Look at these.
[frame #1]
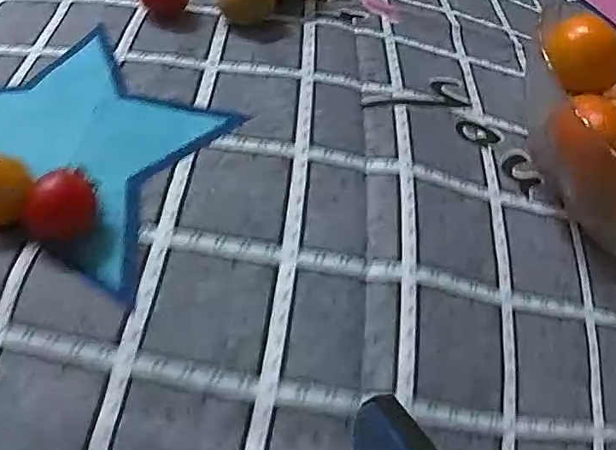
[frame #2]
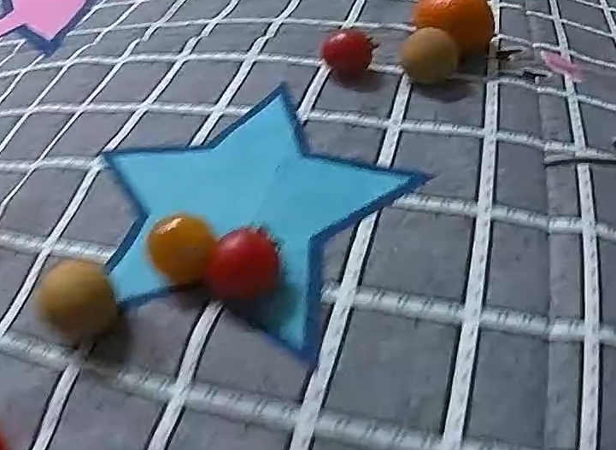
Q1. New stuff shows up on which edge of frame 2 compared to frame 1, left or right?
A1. left

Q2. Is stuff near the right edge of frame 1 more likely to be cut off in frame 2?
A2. yes

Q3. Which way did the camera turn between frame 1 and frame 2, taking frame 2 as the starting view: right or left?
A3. right

